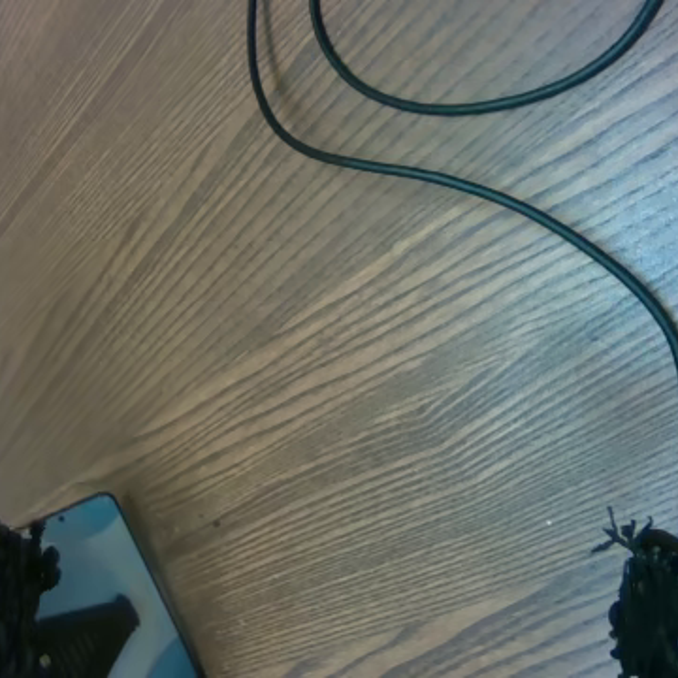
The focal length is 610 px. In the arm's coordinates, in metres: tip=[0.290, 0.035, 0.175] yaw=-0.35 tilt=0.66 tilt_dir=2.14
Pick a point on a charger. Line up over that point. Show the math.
Charger: pixel (675, 349)
Where the gripper would land: (570, 405)
Gap right in the image ≈ 0.038 m
Gap up in the image ≈ 0.025 m
Image right, in the arm's axes = (cos(yaw), sin(yaw)) = (cos(-0.35), sin(-0.35)) = (0.939, -0.343)
Image up, in the arm's axes = (-sin(yaw), cos(yaw)) = (0.343, 0.939)
Move = gap right × image right + gap up × image up = 0.038 × (0.939, -0.343) + 0.025 × (0.343, 0.939) = (0.044, 0.010) m
Target = tip + move = (0.290, 0.035) + (0.044, 0.010) = (0.334, 0.045) m
Length of the move = √(0.044² + 0.010²) = 0.045 m
Lined up before moving (within 0.02 m)? 0.045 ≥ 0.02, so no
